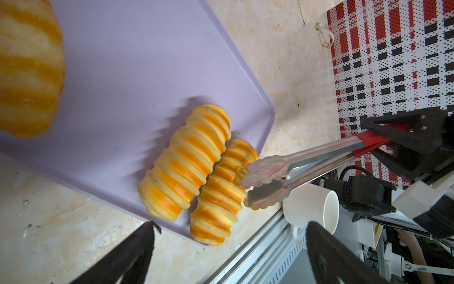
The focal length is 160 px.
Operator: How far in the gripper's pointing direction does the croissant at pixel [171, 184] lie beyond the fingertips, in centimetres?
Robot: Approximately 6.9 cm.
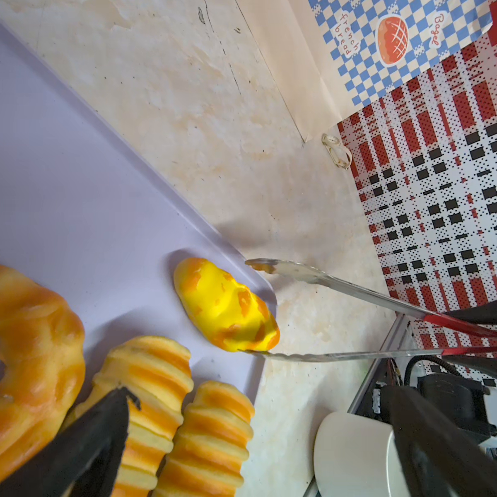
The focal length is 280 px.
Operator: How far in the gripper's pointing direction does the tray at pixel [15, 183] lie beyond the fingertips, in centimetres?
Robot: Approximately 11.8 cm.
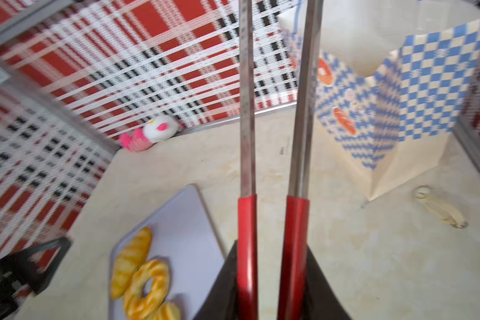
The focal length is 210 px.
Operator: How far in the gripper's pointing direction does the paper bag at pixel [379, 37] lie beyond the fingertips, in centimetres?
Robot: Approximately 36.6 cm.
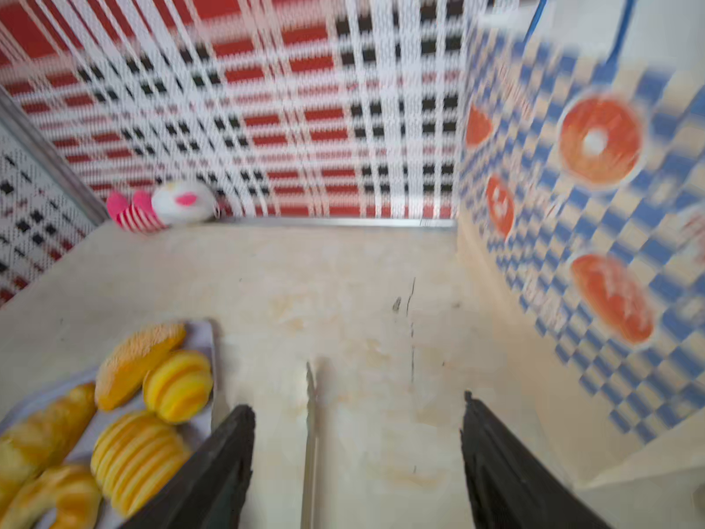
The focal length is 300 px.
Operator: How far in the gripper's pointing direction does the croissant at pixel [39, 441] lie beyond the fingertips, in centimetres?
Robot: Approximately 14.3 cm.
